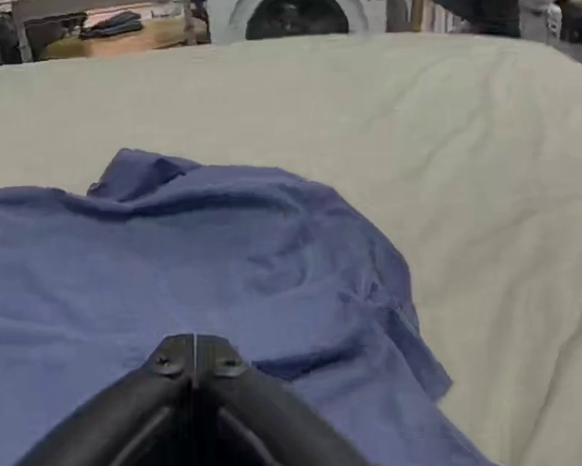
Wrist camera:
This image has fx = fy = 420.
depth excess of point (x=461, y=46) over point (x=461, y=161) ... 15 inches
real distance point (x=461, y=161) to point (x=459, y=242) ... 5 inches
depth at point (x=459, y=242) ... 14 inches
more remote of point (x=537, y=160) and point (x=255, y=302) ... Point (x=537, y=160)
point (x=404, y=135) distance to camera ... 19 inches
